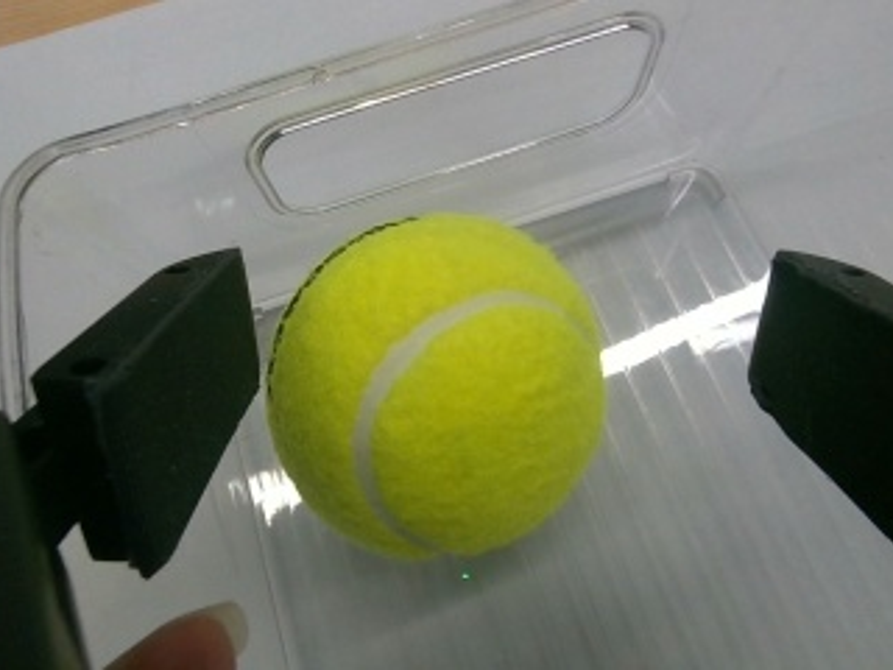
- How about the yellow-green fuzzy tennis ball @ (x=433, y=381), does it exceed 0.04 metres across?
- Yes
